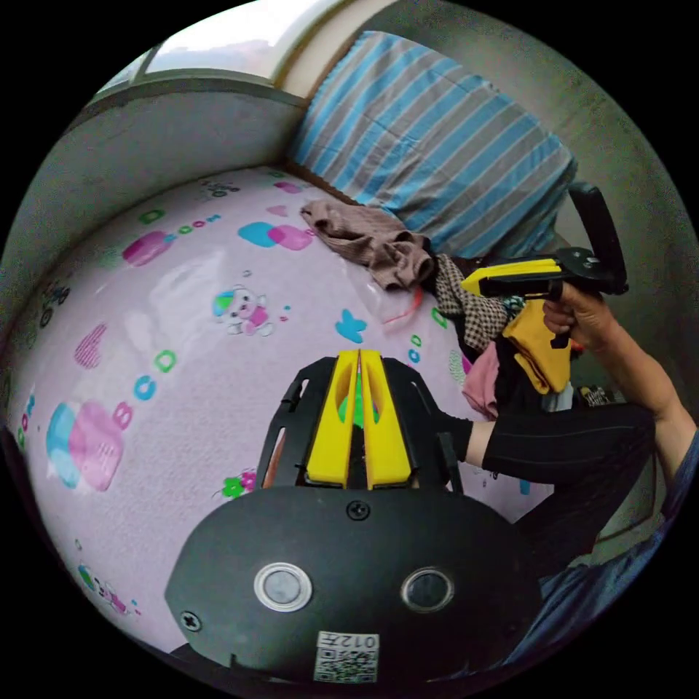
Between point (202,298) and point (292,262), the more distant from the lens is point (292,262).
Judging by eye, point (433,296) is 0.797 m from the camera.
From the lens, point (512,395) is about 0.556 m away.
Weighing point (186,284) against point (499,237) for camera distance, the nearer is point (186,284).
The image puts point (491,416) at a depth of 0.591 m.
Going straight from point (491,416) to point (202,298) covers 0.899 m.
